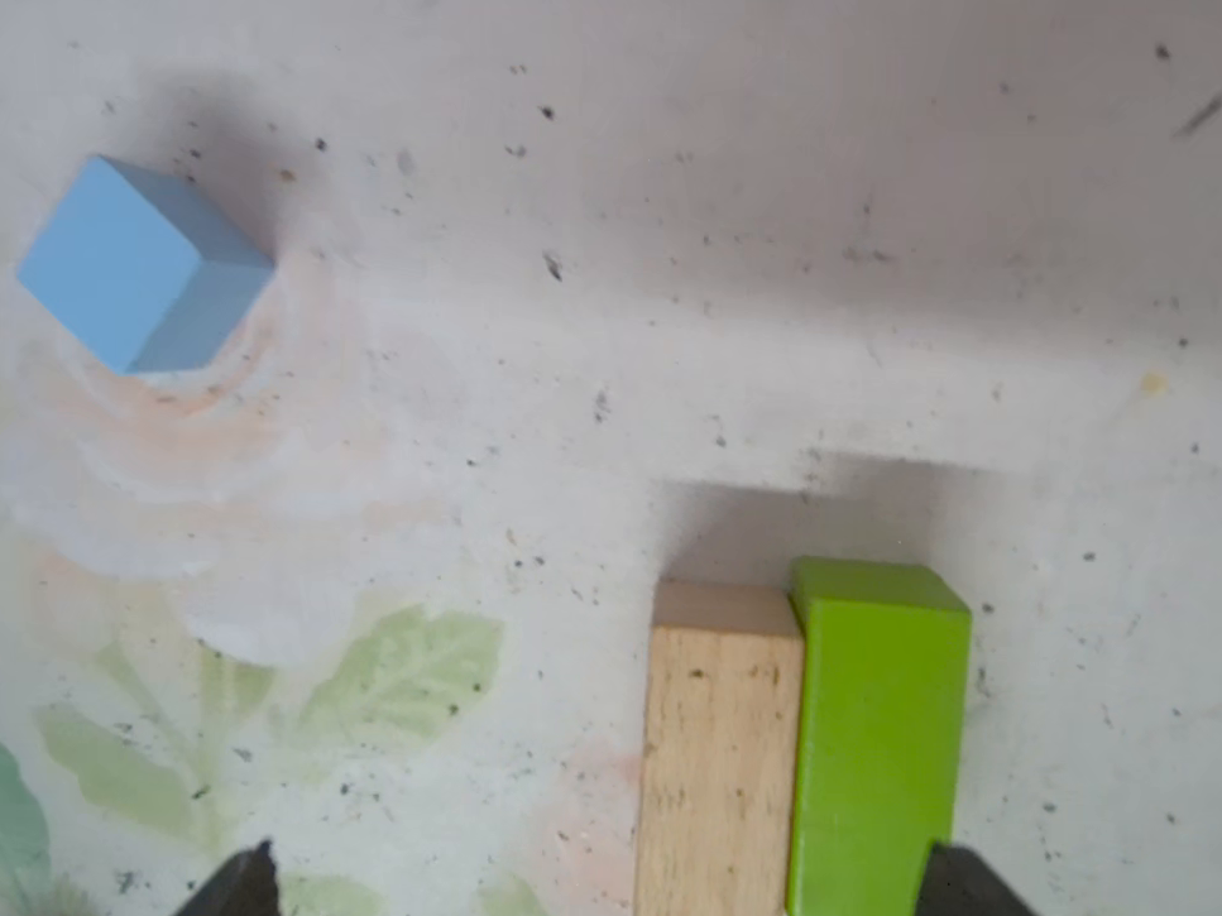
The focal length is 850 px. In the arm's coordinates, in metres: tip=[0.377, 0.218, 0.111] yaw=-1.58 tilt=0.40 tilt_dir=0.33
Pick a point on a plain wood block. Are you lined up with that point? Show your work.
Plain wood block: at (728, 634)
Spot straight below the gripper: (640, 658)
Offset right in the image: about 0.017 m
Offset up in the image: about 0.005 m
Image right, in the arm's axes = (cos(yaw), sin(yaw)) = (cos(-1.58), sin(-1.58)) = (-0.009, -1.000)
Image up, in the arm's axes = (-sin(yaw), cos(yaw)) = (1.000, -0.009)
Move = offset right * image right + offset up * image up = 0.017 * (-0.009, -1.000) + 0.005 * (1.000, -0.009) = (0.005, -0.017) m
Target = tip + move = (0.377, 0.218) + (0.005, -0.017) = (0.382, 0.201) m
Length of the move = sqrt(0.005^2 + (-0.017)^2) = 0.018 m
Lined up (within 0.02 m)? 0.018 < 0.02, so yes
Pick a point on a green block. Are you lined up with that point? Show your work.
Green block: at (880, 613)
Spot straight below the gripper: (640, 658)
Offset right in the image: about 0.044 m
Offset up in the image: about 0.010 m
Image right, in the arm's axes = (cos(yaw), sin(yaw)) = (cos(-1.58), sin(-1.58)) = (-0.009, -1.000)
Image up, in the arm's axes = (-sin(yaw), cos(yaw)) = (1.000, -0.009)
Move = offset right * image right + offset up * image up = 0.044 * (-0.009, -1.000) + 0.010 * (1.000, -0.009) = (0.010, -0.044) m
Target = tip + move = (0.377, 0.218) + (0.010, -0.044) = (0.387, 0.174) m
Length of the move = sqrt(0.010^2 + (-0.044)^2) = 0.045 m
Lined up (within 0.02 m)? 0.045 >= 0.02, so no
